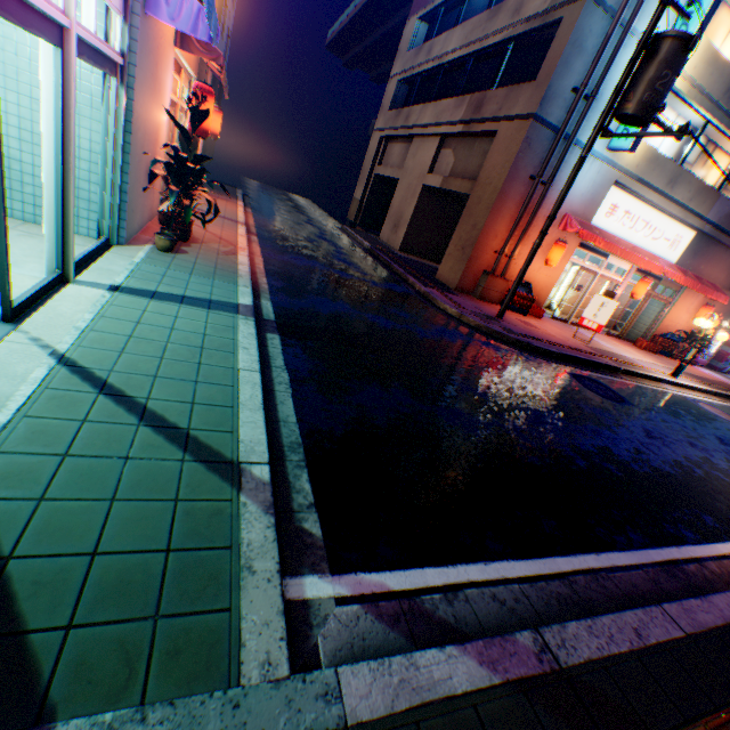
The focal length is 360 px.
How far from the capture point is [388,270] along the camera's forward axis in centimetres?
1374

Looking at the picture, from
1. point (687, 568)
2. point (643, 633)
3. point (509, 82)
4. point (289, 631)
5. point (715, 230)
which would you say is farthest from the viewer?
point (715, 230)

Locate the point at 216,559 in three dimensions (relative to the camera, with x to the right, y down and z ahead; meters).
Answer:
(-0.83, 1.09, 2.04)

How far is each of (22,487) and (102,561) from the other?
0.68m

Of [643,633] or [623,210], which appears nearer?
[643,633]

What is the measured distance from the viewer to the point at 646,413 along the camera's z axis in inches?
336

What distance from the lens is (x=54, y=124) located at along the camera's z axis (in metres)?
3.55

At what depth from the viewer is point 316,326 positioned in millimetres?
6258

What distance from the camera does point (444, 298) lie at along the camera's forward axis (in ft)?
37.9

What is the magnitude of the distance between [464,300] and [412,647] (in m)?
11.5

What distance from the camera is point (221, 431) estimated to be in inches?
116

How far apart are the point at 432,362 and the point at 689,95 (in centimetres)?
1452

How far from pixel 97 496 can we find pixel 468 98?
18.0 metres

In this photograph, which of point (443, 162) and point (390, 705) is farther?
point (443, 162)

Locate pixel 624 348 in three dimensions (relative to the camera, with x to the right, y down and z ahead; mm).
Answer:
(11103, -708, 15617)

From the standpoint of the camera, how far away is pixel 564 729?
74.2 inches

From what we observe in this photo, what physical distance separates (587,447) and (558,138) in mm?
10536

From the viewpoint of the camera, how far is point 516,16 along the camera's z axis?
41.9 ft

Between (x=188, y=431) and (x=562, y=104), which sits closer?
(x=188, y=431)

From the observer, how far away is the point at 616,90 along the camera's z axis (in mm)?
9016

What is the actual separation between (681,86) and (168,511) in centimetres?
1842

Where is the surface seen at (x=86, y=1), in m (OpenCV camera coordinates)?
(-2.93, -3.81, 3.83)

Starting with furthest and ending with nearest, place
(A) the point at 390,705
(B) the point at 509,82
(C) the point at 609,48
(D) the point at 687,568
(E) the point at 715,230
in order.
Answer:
1. (E) the point at 715,230
2. (B) the point at 509,82
3. (C) the point at 609,48
4. (D) the point at 687,568
5. (A) the point at 390,705
